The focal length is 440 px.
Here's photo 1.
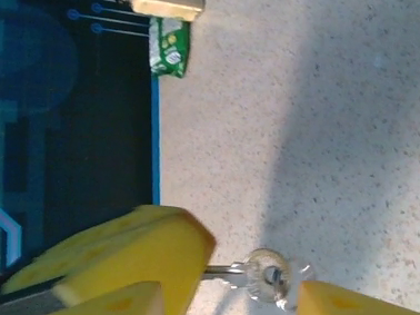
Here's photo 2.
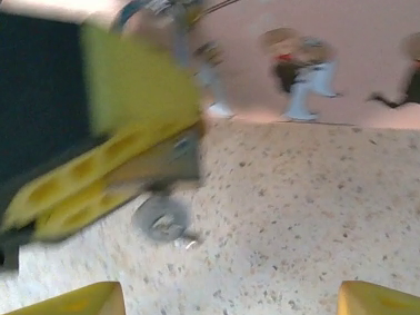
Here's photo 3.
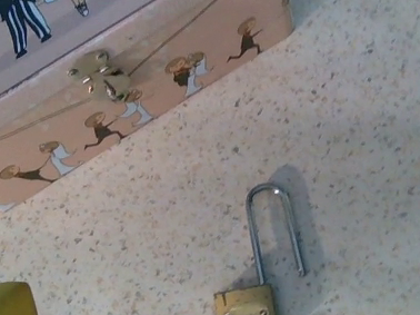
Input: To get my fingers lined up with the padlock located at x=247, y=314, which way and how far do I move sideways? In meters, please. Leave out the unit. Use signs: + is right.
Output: 0.010
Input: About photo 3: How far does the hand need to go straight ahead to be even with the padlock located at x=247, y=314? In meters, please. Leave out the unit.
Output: 0.085
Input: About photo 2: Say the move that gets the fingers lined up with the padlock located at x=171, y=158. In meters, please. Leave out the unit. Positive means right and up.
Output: -0.017, 0.011
